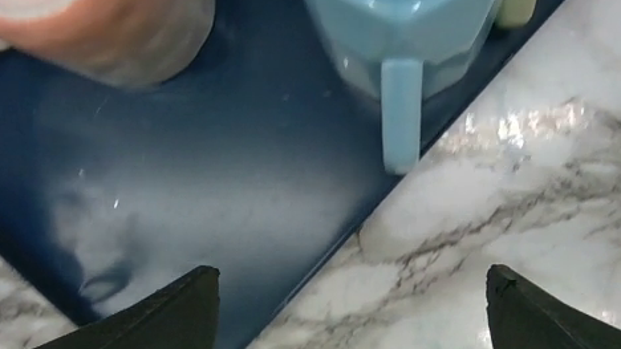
- Say the gripper slides left. Does it end up farther from the tray at (240, 167)?
= no
- do the fingertips undershoot the tray at (240, 167) when the gripper goes 20 centimetres forward?
= no
